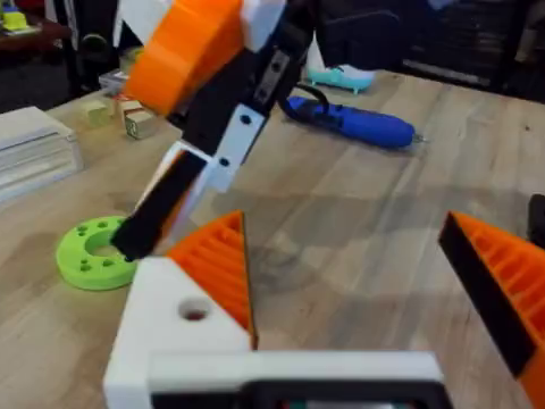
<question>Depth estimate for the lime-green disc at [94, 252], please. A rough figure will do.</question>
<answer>around 0.39 m</answer>
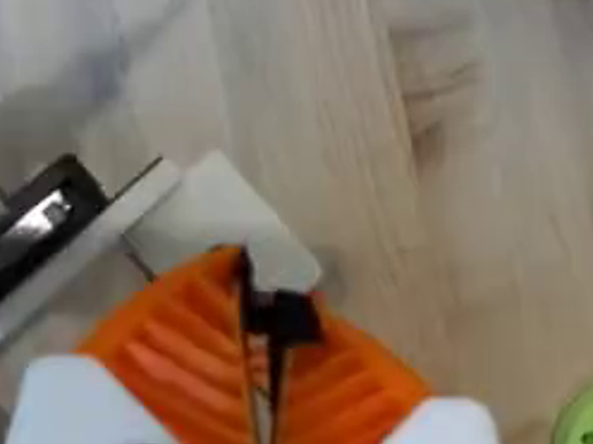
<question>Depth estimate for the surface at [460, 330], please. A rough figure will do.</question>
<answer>around 0.46 m</answer>
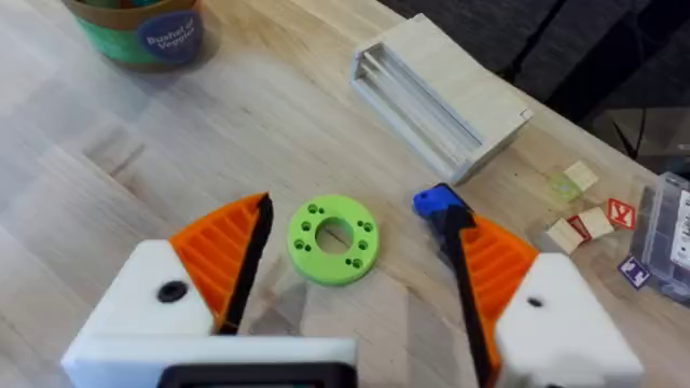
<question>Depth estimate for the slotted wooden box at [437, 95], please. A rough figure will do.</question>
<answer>around 0.43 m</answer>
